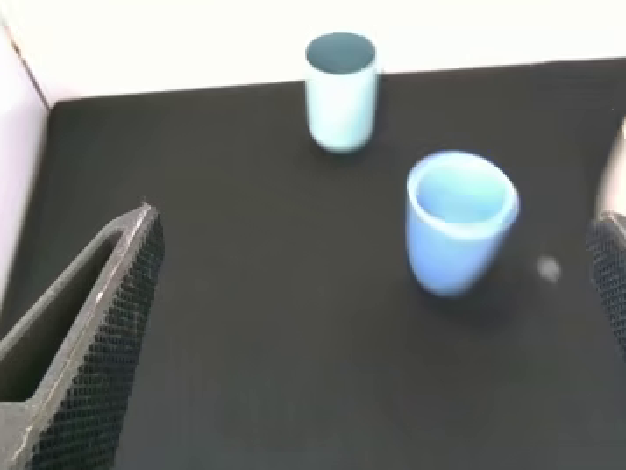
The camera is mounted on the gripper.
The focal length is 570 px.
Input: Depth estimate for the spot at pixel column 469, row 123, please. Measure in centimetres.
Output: Around 60.6 centimetres.
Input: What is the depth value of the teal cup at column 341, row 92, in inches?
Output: Approximately 20.2 inches.
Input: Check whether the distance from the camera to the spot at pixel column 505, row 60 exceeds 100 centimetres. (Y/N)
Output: N
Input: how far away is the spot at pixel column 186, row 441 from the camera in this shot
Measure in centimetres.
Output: 41.4 centimetres.
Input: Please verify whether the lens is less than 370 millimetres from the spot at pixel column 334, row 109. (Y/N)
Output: N
